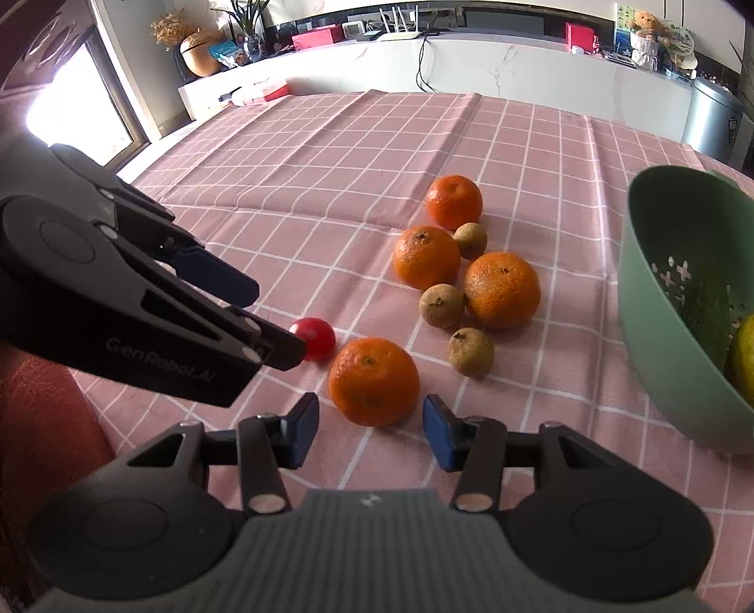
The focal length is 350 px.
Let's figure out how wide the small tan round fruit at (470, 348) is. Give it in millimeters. 24 mm wide.
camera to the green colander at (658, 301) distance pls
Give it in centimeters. Depth: 10.8 cm.
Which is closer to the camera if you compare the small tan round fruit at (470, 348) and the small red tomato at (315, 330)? That would be the small tan round fruit.
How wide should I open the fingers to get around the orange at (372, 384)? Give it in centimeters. 4.3 cm
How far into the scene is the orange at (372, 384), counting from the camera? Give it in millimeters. Approximately 159 mm.
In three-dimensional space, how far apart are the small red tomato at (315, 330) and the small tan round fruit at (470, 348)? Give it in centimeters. Just about 8.7 cm.
